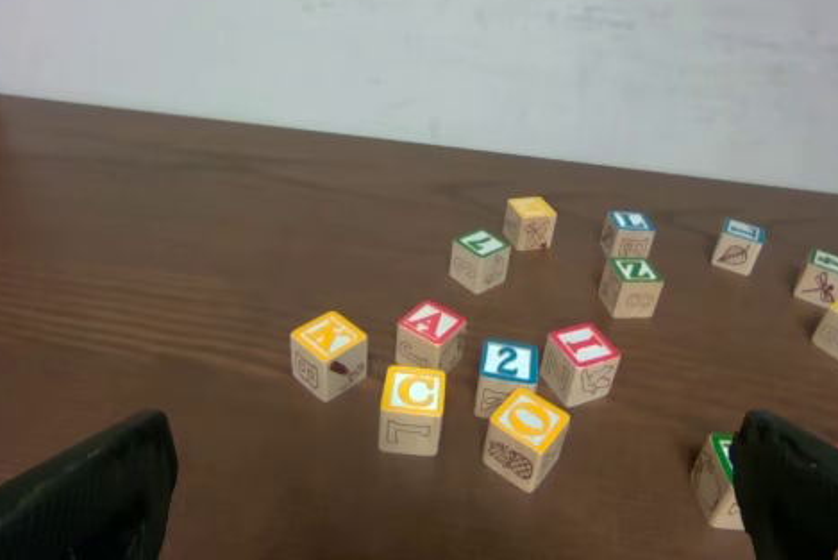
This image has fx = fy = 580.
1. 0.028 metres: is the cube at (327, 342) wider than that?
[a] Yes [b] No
a
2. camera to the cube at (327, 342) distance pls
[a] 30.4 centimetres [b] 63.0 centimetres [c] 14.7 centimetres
a
